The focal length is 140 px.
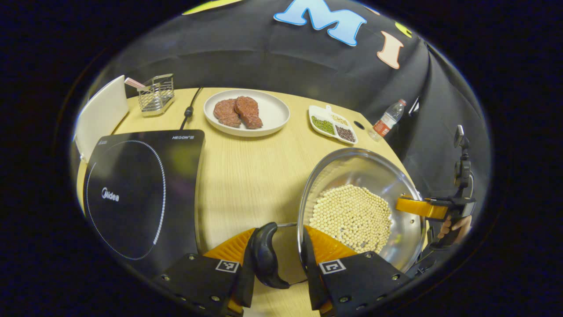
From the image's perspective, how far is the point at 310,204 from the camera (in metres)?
0.196

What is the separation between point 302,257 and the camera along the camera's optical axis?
0.088 m

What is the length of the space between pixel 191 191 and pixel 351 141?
390 millimetres

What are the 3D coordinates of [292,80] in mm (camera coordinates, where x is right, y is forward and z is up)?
(47, 475, 361)

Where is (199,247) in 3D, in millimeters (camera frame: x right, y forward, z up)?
(-85, 102, -103)

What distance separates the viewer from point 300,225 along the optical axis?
0.395ft

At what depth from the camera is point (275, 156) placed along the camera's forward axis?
10.36 inches

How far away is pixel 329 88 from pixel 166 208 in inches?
26.95

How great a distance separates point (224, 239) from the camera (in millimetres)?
144

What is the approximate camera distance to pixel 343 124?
16.00 inches

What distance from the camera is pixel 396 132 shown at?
2.285 feet

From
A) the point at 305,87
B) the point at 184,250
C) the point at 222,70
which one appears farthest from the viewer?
the point at 305,87

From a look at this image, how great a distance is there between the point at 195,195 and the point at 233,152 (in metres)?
0.126

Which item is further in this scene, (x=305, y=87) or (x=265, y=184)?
(x=305, y=87)

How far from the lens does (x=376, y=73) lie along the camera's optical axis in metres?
0.446

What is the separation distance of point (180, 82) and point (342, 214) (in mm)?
660

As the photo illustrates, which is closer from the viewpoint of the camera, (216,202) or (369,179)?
(216,202)

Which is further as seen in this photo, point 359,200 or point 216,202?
point 359,200

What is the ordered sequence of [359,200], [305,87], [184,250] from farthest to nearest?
[305,87]
[359,200]
[184,250]

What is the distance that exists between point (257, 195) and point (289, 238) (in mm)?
87

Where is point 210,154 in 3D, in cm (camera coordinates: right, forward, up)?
(-12.4, 22.5, 1.3)

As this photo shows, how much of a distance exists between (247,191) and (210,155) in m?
0.097

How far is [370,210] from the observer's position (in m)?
0.218
